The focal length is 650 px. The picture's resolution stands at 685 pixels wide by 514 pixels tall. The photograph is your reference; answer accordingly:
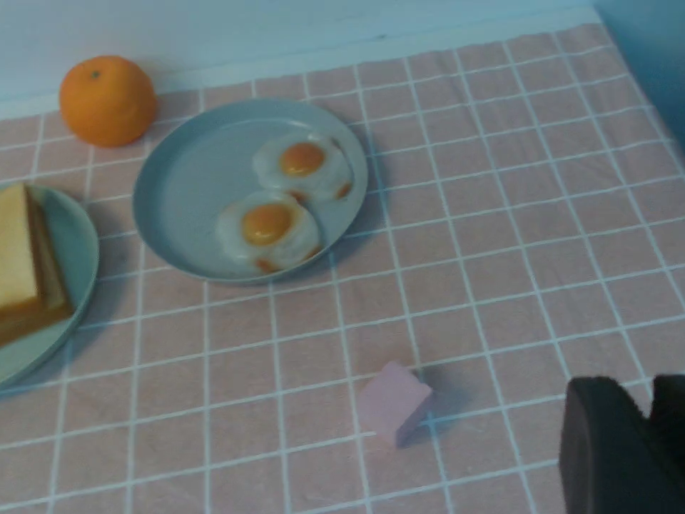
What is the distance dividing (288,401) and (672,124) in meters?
0.571

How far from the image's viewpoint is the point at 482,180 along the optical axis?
52.6 cm

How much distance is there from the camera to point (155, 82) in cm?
62.9

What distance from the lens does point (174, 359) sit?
0.459 meters

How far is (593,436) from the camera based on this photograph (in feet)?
0.295

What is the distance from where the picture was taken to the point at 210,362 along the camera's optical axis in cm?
45.5

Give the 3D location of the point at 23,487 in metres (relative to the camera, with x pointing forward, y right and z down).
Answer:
(0.416, -0.200, 0.145)

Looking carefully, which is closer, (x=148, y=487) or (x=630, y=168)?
(x=148, y=487)

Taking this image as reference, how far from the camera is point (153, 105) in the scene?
581mm

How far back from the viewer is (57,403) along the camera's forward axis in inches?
17.63

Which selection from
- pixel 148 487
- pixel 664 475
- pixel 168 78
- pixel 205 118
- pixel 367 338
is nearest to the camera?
pixel 664 475

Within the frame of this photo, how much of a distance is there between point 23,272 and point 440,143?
0.335 meters

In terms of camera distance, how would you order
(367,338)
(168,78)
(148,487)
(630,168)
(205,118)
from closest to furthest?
(148,487)
(367,338)
(630,168)
(205,118)
(168,78)

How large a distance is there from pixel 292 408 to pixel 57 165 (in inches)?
12.44

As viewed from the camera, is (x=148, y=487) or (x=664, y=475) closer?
(x=664, y=475)

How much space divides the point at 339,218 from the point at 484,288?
0.416ft

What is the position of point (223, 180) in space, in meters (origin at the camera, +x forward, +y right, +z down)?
(0.547, -0.099, -0.063)

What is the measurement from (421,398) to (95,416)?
220 millimetres

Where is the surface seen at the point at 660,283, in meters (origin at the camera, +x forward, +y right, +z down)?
(0.455, 0.228, 0.019)

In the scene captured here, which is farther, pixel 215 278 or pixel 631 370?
pixel 215 278

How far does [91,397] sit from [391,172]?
284mm

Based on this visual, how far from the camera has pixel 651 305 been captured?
446 millimetres

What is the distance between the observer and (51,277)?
48.2 centimetres
